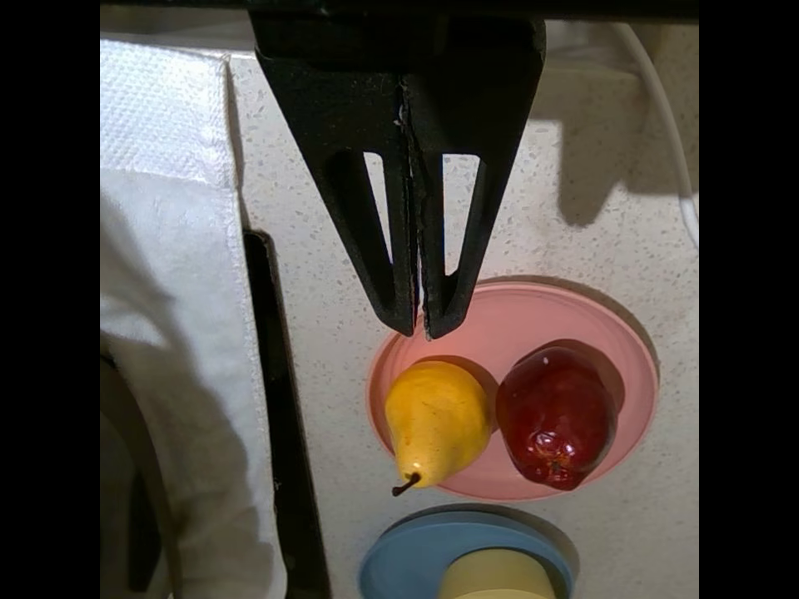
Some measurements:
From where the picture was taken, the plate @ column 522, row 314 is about 358mm away.
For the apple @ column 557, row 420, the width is 77mm.
